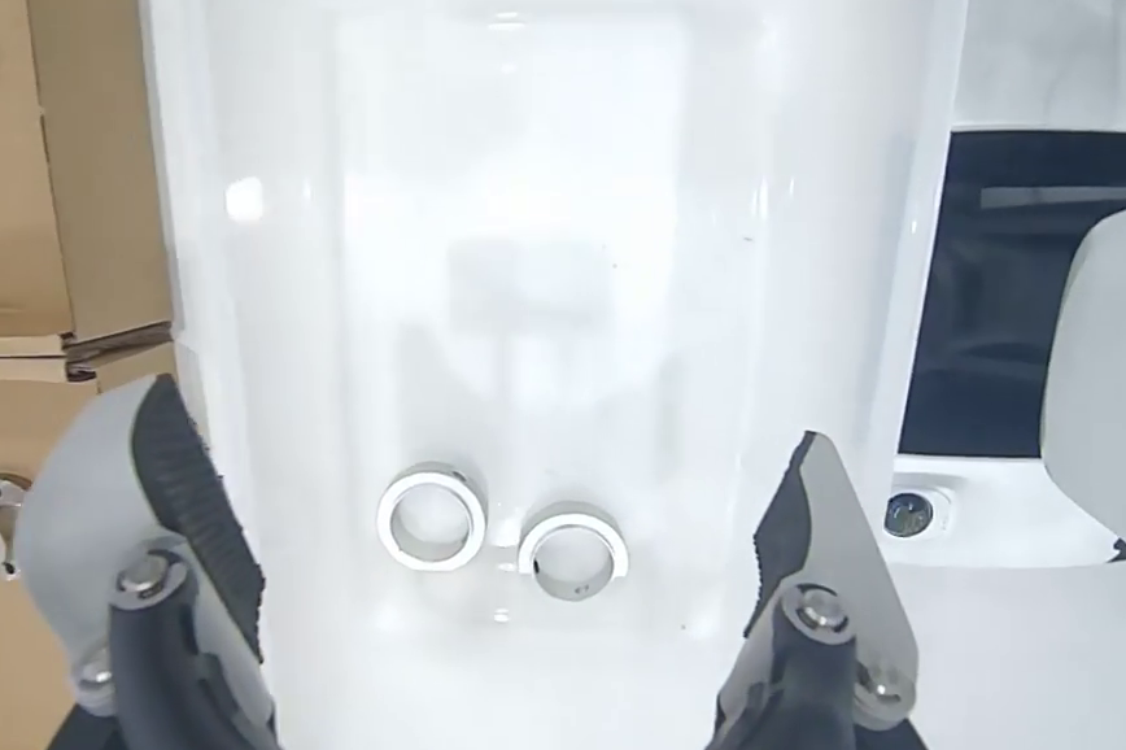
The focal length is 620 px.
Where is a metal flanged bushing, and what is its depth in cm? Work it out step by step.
Location: (431, 515)
Edge pixels: (376, 517), (485, 517)
Size in the image = 485 - 376 = 109 px
Physical size ≈ 4.9 cm
Depth = focal length * physical size / size in the image = 620 * 4.9 / 109 = 27.9 cm
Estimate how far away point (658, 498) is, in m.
0.281
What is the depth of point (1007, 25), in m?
0.507
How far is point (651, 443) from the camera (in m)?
0.275
